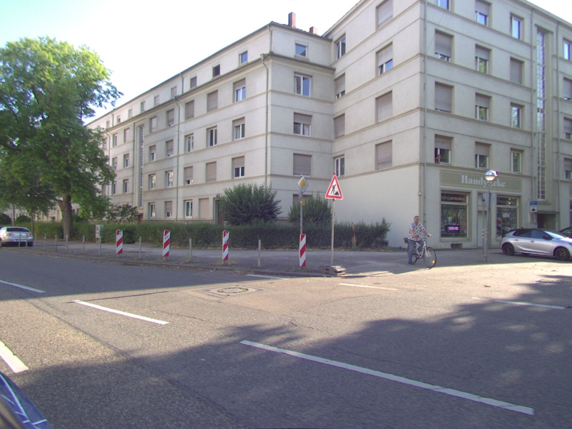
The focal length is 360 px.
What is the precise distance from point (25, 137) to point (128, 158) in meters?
14.5

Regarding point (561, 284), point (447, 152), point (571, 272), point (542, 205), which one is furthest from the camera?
point (542, 205)

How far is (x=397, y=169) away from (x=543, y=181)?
13153 millimetres

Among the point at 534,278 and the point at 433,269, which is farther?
the point at 433,269

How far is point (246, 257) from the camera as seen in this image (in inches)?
625

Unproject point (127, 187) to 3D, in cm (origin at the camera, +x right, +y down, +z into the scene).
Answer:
(-1916, -313, 4343)

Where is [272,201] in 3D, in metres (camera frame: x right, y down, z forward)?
(-0.79, -0.77, 21.82)

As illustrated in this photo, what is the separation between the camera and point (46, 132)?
2756cm

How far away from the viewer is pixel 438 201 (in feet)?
66.5

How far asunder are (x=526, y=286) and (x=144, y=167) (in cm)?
3852

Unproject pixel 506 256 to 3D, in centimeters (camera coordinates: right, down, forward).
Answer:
(1092, 204, 1748)

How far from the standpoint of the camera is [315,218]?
65.9 ft

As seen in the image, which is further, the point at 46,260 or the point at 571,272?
the point at 46,260

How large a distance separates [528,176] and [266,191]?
1798cm

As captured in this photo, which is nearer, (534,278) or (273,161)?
(534,278)

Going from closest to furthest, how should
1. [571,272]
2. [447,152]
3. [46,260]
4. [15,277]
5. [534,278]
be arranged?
1. [534,278]
2. [15,277]
3. [571,272]
4. [46,260]
5. [447,152]

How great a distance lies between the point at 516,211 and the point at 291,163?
53.4 ft

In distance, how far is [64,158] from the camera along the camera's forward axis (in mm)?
29173

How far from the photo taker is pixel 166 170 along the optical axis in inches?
1430

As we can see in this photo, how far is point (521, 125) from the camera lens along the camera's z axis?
24.3 metres

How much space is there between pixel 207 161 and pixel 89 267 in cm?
1892

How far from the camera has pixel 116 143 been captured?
46.9 metres

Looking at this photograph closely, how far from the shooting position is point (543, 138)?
84.8 ft
